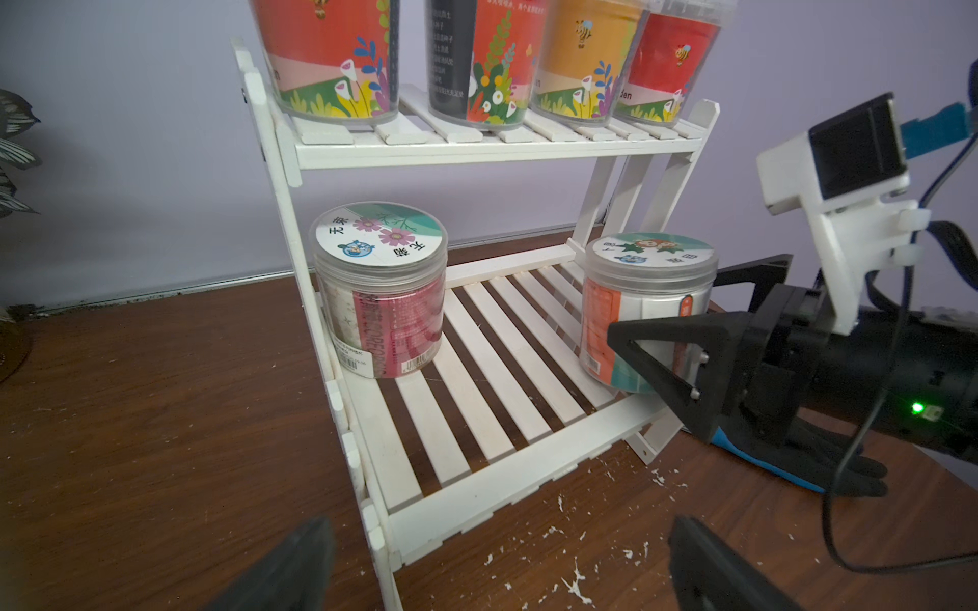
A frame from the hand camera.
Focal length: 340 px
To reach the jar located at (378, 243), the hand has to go left.
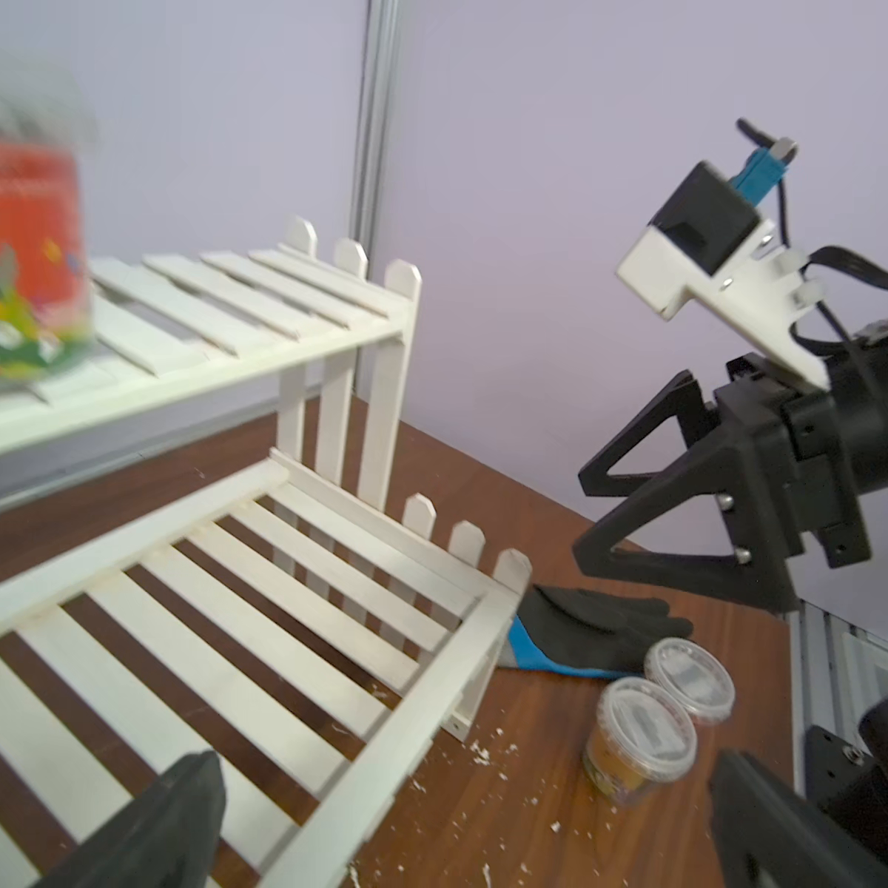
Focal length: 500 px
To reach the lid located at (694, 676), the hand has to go right.
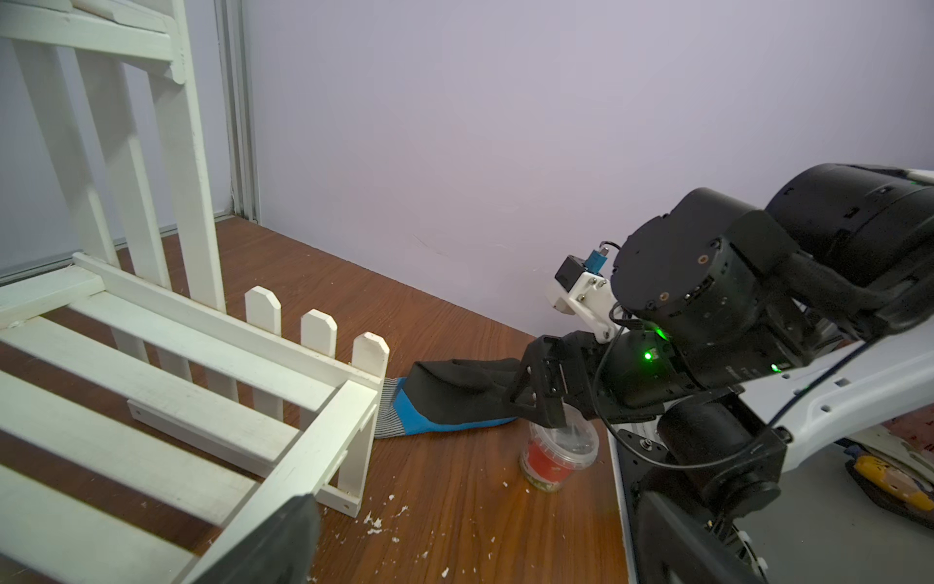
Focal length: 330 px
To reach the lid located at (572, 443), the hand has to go right.
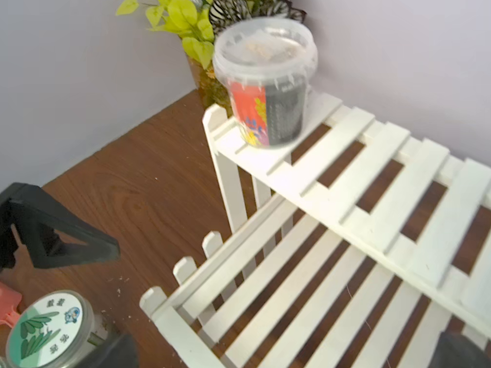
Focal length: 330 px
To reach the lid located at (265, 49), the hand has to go left.
